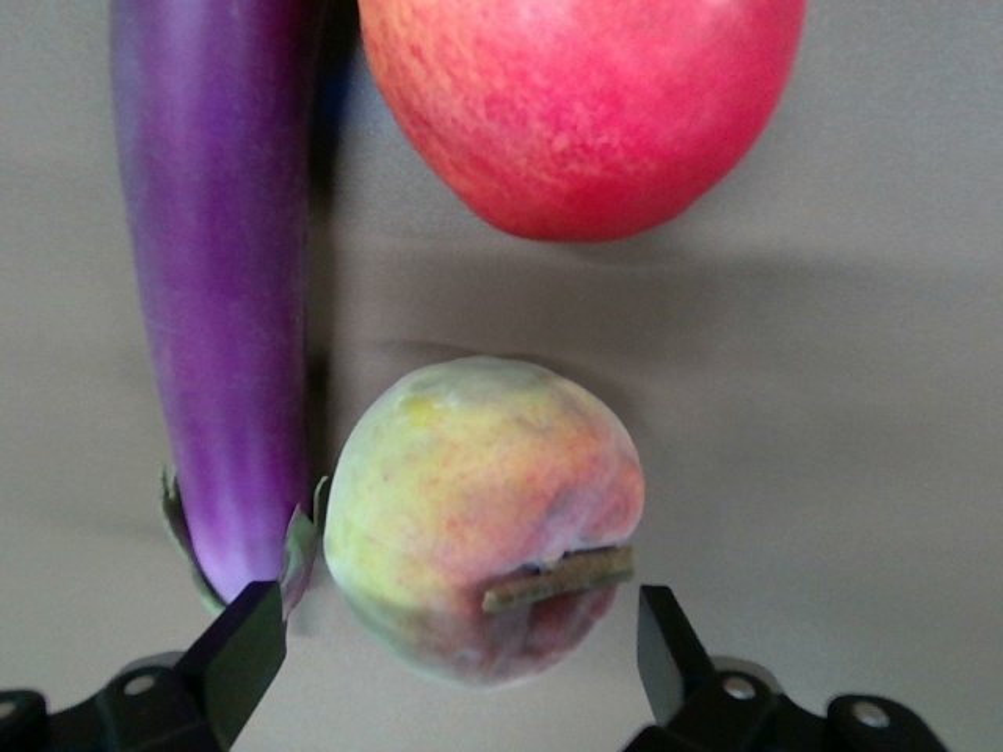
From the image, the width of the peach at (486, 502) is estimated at 76 millimeters.
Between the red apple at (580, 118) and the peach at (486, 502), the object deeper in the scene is the peach.
